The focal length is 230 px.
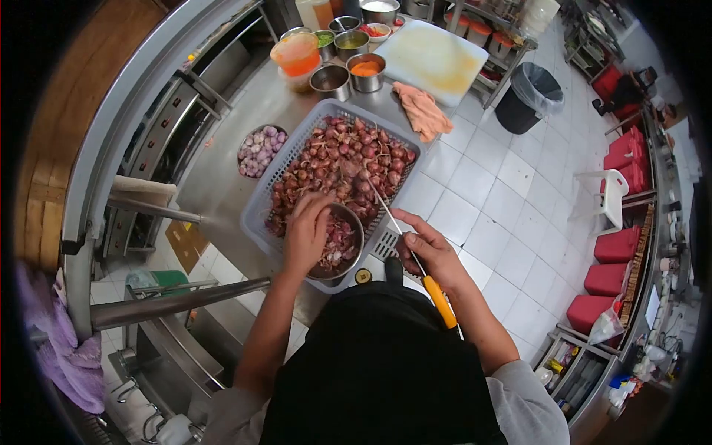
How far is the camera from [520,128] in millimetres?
1234

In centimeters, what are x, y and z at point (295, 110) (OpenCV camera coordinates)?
(-21.5, -40.9, 64.6)

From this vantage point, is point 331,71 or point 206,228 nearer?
point 331,71

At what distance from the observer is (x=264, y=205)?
0.54 meters

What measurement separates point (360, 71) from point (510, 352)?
0.82 meters

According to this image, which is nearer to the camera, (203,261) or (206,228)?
(206,228)

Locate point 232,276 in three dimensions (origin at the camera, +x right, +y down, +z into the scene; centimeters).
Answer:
(-96.4, 31.8, 150.2)

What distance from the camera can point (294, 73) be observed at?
543 mm

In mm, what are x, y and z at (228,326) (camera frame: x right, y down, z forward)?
(-894, 620, 1252)

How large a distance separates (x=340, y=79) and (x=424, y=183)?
101.1cm

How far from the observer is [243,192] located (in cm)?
62.3

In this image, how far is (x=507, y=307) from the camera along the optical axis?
4.158 feet

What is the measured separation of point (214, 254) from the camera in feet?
4.82

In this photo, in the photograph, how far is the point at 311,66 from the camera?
1.725ft

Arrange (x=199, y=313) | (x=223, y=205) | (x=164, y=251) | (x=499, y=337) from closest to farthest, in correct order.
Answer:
1. (x=499, y=337)
2. (x=223, y=205)
3. (x=199, y=313)
4. (x=164, y=251)

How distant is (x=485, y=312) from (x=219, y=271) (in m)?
1.71

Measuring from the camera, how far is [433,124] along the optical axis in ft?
1.87

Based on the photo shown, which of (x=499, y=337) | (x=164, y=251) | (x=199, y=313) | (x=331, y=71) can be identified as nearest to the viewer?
(x=499, y=337)

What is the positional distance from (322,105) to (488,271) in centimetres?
136.8

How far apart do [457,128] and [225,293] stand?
1629 mm

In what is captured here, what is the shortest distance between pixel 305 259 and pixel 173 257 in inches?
73.01

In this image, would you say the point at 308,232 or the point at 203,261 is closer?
the point at 308,232

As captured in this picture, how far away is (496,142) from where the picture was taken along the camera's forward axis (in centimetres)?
135.2
